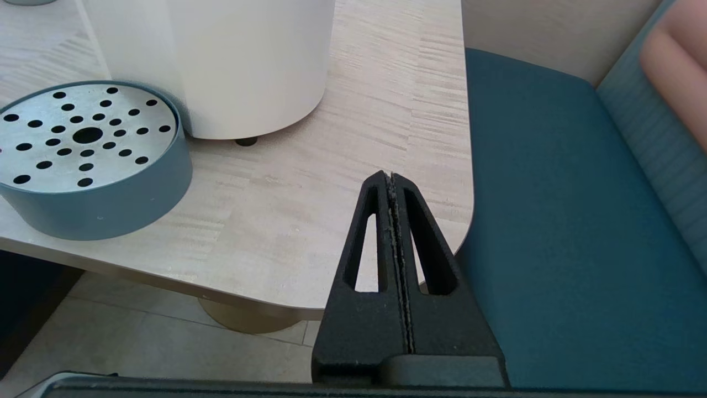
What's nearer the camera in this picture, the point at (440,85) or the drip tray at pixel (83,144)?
The drip tray at pixel (83,144) is closest.
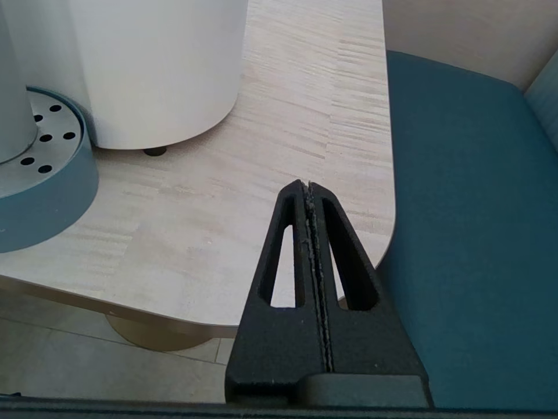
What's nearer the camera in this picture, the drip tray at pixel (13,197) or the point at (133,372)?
The drip tray at pixel (13,197) is closest.
